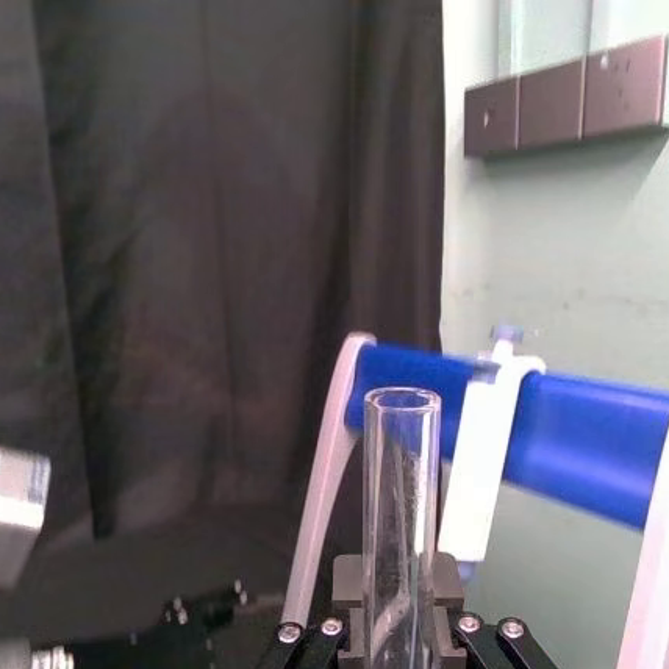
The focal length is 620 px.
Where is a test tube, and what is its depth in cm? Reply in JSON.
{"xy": [408, 421], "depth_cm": 12.9}
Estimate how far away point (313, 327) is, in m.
0.866
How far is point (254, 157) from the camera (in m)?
0.768
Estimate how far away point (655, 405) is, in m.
0.306
